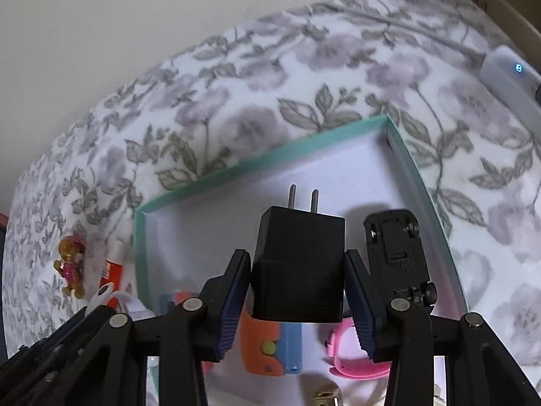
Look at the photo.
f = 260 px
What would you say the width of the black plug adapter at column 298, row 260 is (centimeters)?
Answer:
4.1
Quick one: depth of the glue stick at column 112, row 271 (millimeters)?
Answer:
210
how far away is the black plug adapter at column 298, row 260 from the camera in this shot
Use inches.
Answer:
4.4
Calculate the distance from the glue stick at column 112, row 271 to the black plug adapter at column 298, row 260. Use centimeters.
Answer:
22.0
